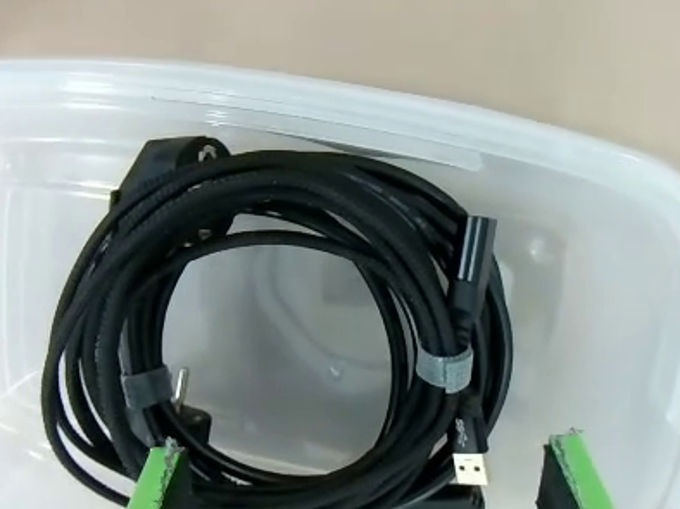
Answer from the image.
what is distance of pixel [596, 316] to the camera 9.6 inches
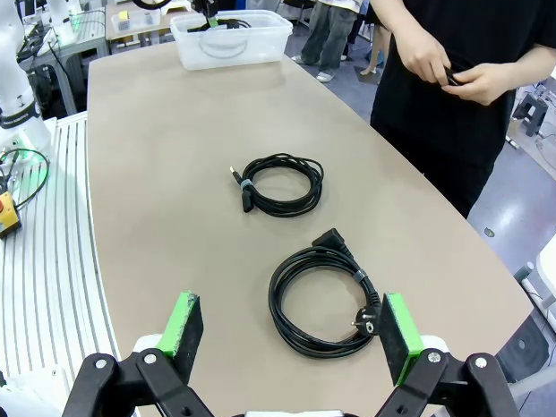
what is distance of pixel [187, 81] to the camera 30.7 inches
